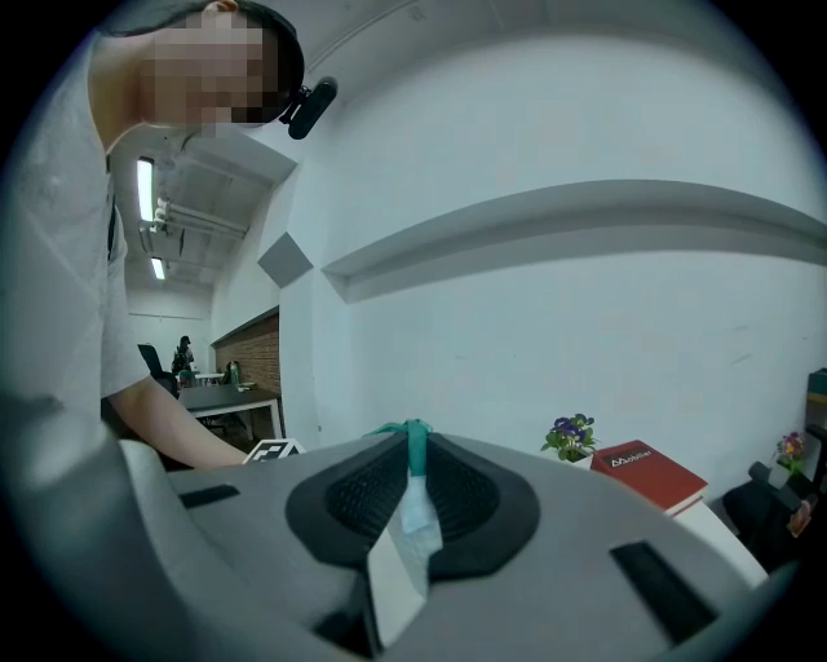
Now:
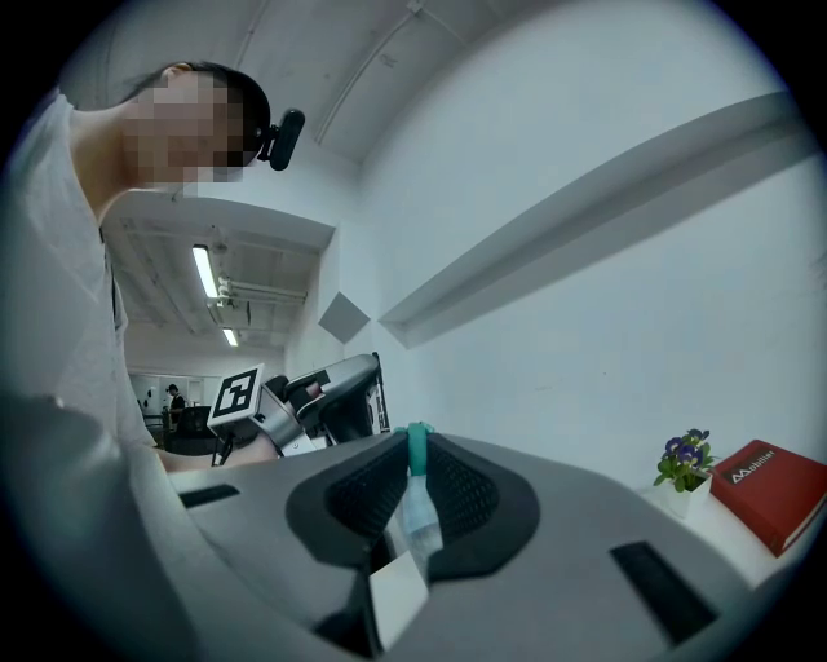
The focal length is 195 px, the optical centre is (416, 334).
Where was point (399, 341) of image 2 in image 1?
[339, 295]
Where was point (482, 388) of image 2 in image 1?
[408, 350]
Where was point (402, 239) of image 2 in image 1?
[363, 194]
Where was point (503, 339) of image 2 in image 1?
[435, 309]
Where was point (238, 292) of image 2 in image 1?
[175, 217]
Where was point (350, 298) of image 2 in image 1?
[297, 240]
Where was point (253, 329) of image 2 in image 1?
[184, 261]
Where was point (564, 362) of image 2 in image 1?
[482, 340]
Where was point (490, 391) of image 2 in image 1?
[415, 353]
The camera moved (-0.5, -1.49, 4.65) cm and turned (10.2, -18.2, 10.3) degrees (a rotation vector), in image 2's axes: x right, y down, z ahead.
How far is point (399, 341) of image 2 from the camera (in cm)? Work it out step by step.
Match in image 1: (339, 295)
Lens distortion: small
Without the rotation = (339, 295) rotated by (-10.2, 18.2, -10.3) degrees = (403, 340)
Shift in x = 403 − 399 = 4 px, too small to triangulate
Depth by eye ≈ 98.5 cm
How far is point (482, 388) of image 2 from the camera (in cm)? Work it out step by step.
Match in image 1: (408, 350)
Lens distortion: small
Without the rotation = (408, 350) rotated by (-10.2, 18.2, -10.3) degrees = (479, 383)
Shift in y = 383 − 388 = -5 px, too small to triangulate
Depth by eye ≈ 66.4 cm
